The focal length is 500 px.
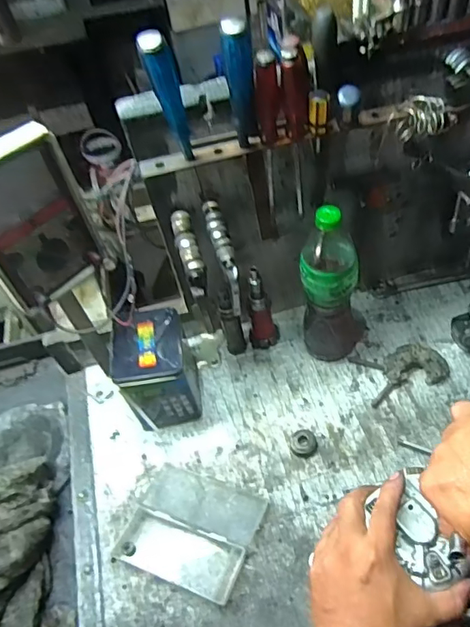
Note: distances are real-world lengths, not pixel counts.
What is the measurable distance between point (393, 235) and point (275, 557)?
1.724 ft

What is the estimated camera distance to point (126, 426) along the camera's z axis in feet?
2.563

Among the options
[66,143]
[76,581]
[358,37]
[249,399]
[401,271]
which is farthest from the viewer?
[66,143]

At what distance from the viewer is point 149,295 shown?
1.547 meters

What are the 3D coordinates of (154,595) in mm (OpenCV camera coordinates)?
(-98, 350, 614)

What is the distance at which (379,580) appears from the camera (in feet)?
1.373

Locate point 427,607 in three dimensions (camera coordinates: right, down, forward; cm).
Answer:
(17.2, 26.3, 41.3)

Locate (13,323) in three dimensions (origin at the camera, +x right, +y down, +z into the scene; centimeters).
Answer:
(-56.2, 3.0, 136.5)

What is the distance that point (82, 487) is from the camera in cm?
73.4

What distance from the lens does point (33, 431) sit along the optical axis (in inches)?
32.73

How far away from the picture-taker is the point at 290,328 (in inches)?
33.65

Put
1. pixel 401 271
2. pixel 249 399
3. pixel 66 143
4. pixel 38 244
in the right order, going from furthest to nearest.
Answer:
pixel 66 143, pixel 401 271, pixel 249 399, pixel 38 244

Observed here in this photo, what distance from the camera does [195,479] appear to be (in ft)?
2.305

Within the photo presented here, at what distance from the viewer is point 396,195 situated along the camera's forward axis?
0.745 metres

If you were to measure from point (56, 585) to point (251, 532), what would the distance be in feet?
0.874

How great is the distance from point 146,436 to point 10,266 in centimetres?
32.4

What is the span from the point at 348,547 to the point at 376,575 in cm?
3.6

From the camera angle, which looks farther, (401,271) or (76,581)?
(401,271)

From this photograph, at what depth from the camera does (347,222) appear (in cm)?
74.5

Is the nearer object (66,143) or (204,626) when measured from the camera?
(204,626)

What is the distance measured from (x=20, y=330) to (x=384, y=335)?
98.2 cm

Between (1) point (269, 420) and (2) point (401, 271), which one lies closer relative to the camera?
(1) point (269, 420)

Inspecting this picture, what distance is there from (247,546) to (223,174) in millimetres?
480
